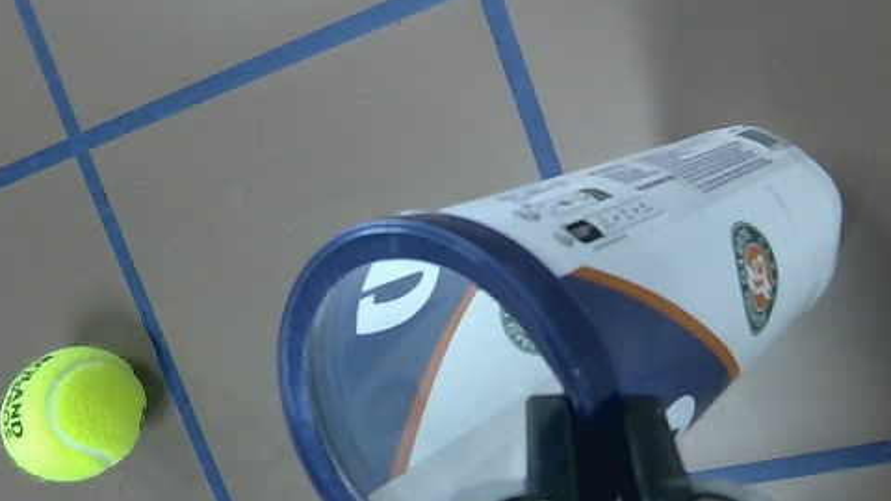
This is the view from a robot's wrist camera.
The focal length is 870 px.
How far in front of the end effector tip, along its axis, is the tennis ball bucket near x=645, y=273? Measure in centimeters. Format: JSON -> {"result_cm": 2.5}
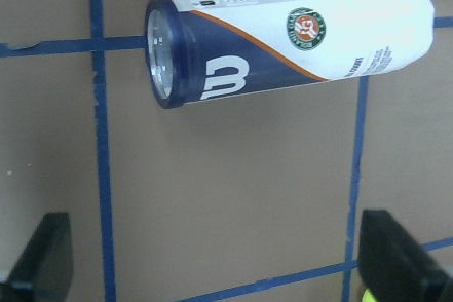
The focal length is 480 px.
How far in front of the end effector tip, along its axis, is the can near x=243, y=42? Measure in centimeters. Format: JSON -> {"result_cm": 16.9}
